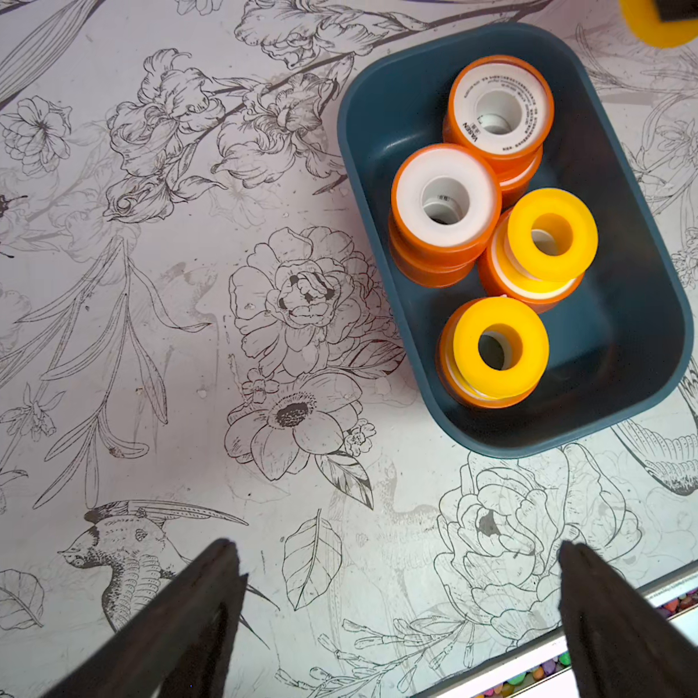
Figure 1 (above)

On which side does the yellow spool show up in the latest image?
Right
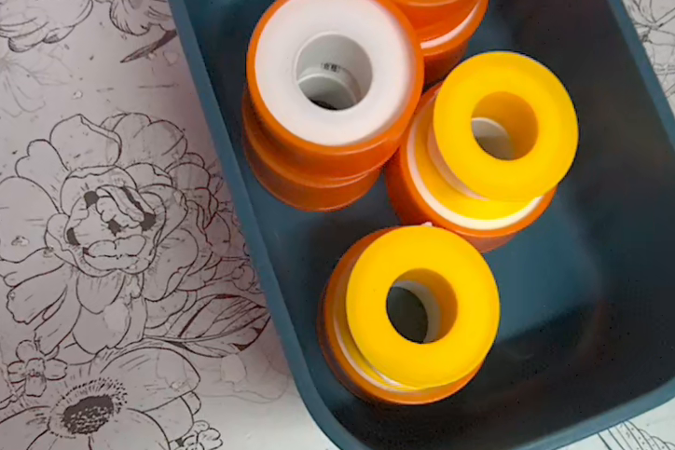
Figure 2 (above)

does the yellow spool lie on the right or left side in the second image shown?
Right
